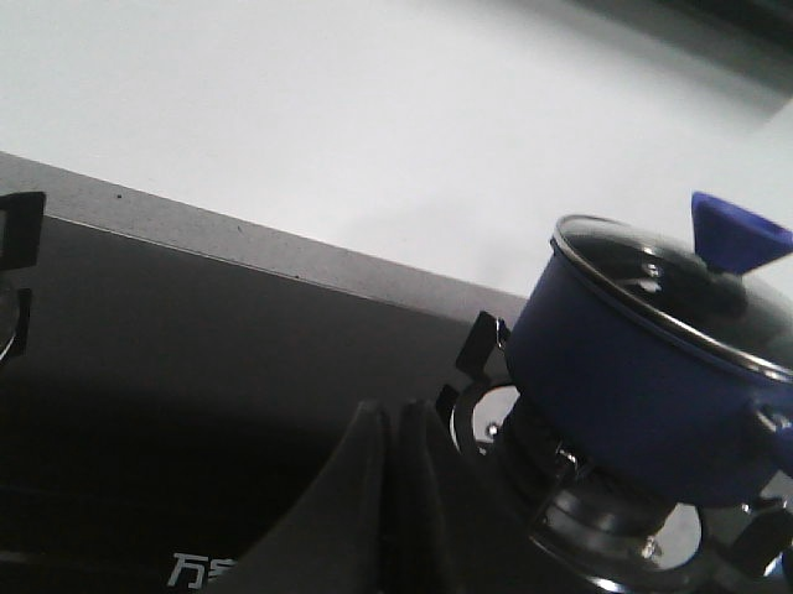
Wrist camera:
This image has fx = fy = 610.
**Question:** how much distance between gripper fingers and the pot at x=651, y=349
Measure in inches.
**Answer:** 7.8 inches

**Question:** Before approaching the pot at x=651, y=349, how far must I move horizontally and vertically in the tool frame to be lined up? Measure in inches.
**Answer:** right: 4.6 inches, then down: 2.3 inches

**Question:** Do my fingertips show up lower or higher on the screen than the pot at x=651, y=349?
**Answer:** lower

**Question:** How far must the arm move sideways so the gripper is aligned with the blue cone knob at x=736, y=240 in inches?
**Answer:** right: 6.6 inches

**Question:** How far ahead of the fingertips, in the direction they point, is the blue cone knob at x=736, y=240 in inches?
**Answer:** 7.3 inches

